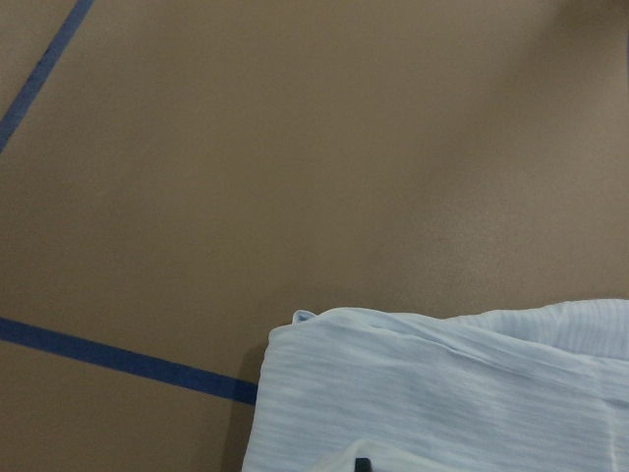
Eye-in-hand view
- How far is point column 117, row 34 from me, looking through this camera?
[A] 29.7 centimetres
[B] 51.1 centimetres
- [A] 29.7 centimetres
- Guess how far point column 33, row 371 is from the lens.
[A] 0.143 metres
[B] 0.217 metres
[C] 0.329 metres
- [B] 0.217 metres
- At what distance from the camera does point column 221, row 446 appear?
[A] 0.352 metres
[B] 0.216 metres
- [B] 0.216 metres
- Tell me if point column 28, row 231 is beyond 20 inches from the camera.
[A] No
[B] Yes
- [A] No
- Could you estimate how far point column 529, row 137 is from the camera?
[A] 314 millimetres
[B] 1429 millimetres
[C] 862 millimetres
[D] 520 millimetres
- [A] 314 millimetres
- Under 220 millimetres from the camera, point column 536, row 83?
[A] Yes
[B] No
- [B] No
